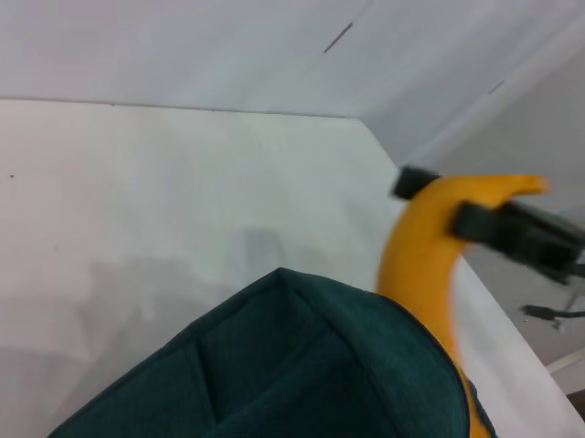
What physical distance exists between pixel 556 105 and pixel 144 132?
120.2cm

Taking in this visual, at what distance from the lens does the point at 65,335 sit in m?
0.34

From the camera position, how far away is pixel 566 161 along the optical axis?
1.40m

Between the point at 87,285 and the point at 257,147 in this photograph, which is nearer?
the point at 87,285

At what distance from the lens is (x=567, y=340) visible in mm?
1655

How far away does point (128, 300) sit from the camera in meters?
0.38

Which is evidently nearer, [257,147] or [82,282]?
[82,282]

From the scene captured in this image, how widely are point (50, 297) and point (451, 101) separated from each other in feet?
2.95

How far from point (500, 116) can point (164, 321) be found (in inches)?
49.94

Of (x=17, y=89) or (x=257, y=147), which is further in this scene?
(x=257, y=147)

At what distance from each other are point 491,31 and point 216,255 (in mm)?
609

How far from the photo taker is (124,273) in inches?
15.46

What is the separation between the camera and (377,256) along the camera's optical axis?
2.205 feet

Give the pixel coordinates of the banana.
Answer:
(430,247)

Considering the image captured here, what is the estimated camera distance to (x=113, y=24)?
399mm

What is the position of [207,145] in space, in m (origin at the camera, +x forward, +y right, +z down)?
(0.557, -0.080, -0.076)

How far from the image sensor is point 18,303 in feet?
1.07

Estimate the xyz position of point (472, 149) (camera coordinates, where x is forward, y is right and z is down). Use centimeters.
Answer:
(148.8, 49.2, -19.3)
